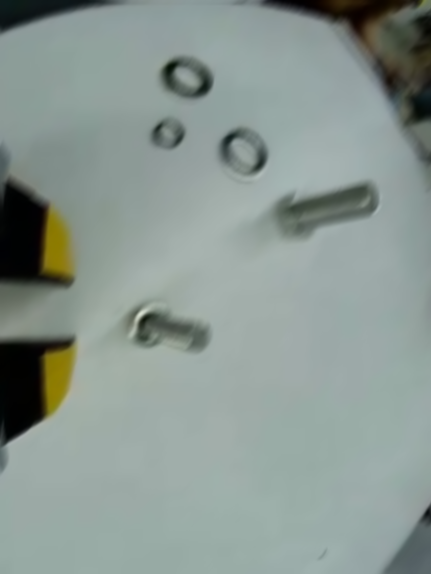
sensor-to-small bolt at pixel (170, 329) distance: 11.4cm.
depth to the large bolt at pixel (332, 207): 16.6cm.
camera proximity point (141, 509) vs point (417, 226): Point (141, 509).
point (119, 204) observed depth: 14.5cm.
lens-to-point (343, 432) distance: 24.6cm.
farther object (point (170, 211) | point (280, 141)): Point (280, 141).
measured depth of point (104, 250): 14.1cm.
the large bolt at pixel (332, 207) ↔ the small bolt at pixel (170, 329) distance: 12.0cm.
